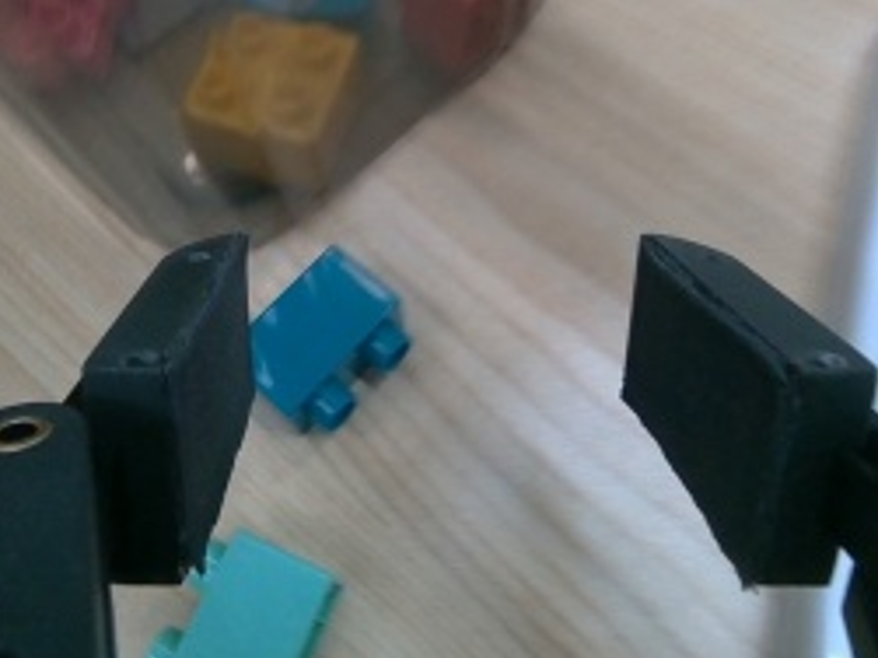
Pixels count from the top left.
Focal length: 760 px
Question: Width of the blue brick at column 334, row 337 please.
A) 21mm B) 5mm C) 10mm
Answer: A)

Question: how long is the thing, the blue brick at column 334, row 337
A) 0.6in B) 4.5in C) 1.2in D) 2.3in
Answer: C)

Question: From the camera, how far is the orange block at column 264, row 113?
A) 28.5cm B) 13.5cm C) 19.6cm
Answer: B)

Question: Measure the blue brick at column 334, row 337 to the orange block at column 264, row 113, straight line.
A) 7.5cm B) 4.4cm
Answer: B)

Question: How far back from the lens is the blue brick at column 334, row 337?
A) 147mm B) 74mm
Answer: A)

